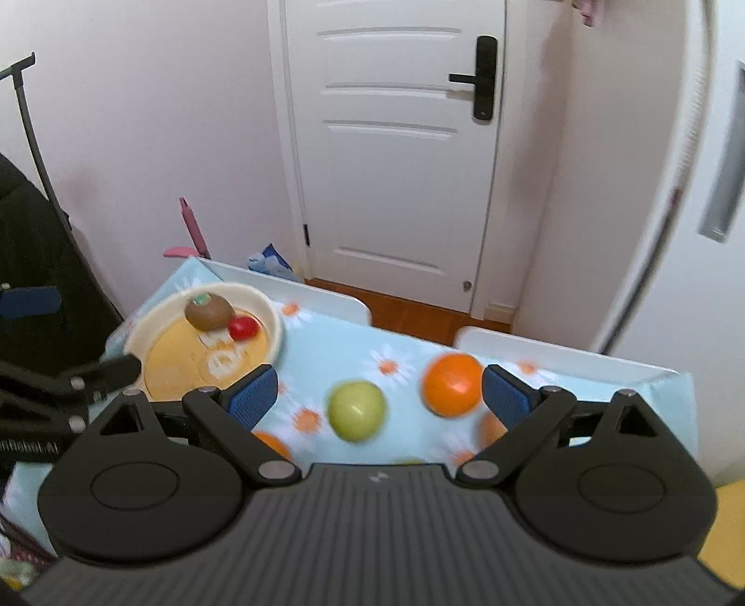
**Question:** For a two-finger grasp, how wide is the green apple? (in mm) Roughly is fine. Digits only.
**Answer:** 53

**Question:** From the camera, how far is the daisy tablecloth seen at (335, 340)? (in mm) Roughly is fine. Digits only.
**Answer:** 389

**Question:** How far from the camera would you say the large orange is? (in mm) Roughly is fine. Digits only.
**Answer:** 293

